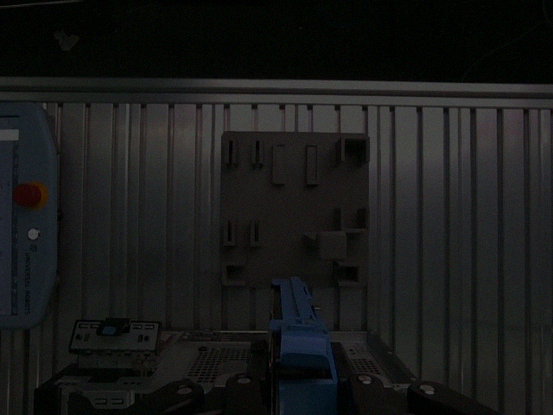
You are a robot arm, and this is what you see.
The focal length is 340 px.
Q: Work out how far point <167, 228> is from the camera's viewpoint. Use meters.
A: 0.48 m
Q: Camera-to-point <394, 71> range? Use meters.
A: 1.34 m
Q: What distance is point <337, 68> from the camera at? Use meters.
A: 1.33 m
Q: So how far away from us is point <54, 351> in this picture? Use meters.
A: 0.48 m
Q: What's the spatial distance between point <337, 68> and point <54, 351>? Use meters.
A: 1.27 m
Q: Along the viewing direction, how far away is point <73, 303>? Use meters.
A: 0.48 m
